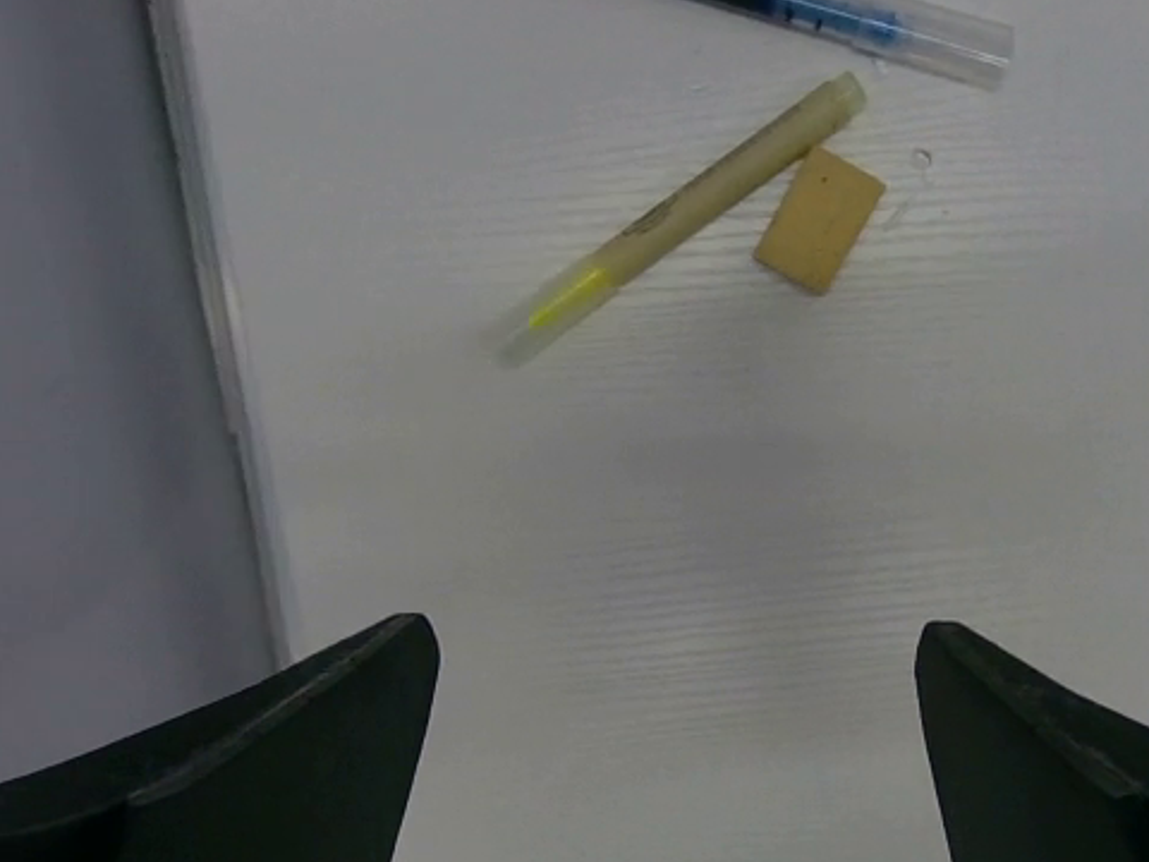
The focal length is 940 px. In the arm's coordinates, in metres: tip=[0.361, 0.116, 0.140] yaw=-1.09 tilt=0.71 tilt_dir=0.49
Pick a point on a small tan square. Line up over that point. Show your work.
Small tan square: pixel (819, 223)
Spot straight below the gripper: (698, 517)
Error right in the picture ≈ 0.033 m
Error up in the picture ≈ 0.080 m
Picture right, in the arm's axes = (cos(yaw), sin(yaw)) = (cos(-1.09), sin(-1.09)) = (0.462, -0.887)
Picture up, in the arm's axes = (-sin(yaw), cos(yaw)) = (0.887, 0.462)
Move = error right × picture right + error up × picture up = 0.033 × (0.462, -0.887) + 0.080 × (0.887, 0.462) = (0.086, 0.008) m
Goal = tip + move = (0.361, 0.116) + (0.086, 0.008) = (0.447, 0.124) m
Distance to move = √(0.086² + 0.008²) = 0.086 m
Already lined up (within 0.02 m)? 0.086 ≥ 0.02, so no
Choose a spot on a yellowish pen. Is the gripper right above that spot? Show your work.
Yellowish pen: pixel (585, 288)
Spot straight below the gripper: (698, 517)
Error right in the picture ≈ -0.031 m
Error up in the picture ≈ 0.064 m
Picture right, in the arm's axes = (cos(yaw), sin(yaw)) = (cos(-1.09), sin(-1.09)) = (0.462, -0.887)
Picture up, in the arm's axes = (-sin(yaw), cos(yaw)) = (0.887, 0.462)
Move = error right × picture right + error up × picture up = -0.031 × (0.462, -0.887) + 0.064 × (0.887, 0.462) = (0.042, 0.057) m
Goal = tip + move = (0.361, 0.116) + (0.042, 0.057) = (0.403, 0.173) m
Distance to move = √(0.042² + 0.057²) = 0.071 m
Lined up (within 0.02 m)? 0.071 ≥ 0.02, so no
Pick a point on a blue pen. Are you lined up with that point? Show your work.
Blue pen: pixel (951, 44)
Spot straight below the gripper: (698, 517)
Error right in the picture ≈ 0.065 m
Error up in the picture ≈ 0.125 m
Picture right, in the arm's axes = (cos(yaw), sin(yaw)) = (cos(-1.09), sin(-1.09)) = (0.462, -0.887)
Picture up, in the arm's axes = (-sin(yaw), cos(yaw)) = (0.887, 0.462)
Move = error right × picture right + error up × picture up = 0.065 × (0.462, -0.887) + 0.125 × (0.887, 0.462) = (0.141, 0.000) m
Goal = tip + move = (0.361, 0.116) + (0.141, 0.000) = (0.502, 0.116) m
Distance to move = √(0.141² + 0.000²) = 0.141 m
Lined up (within 0.02 m)? 0.141 ≥ 0.02, so no
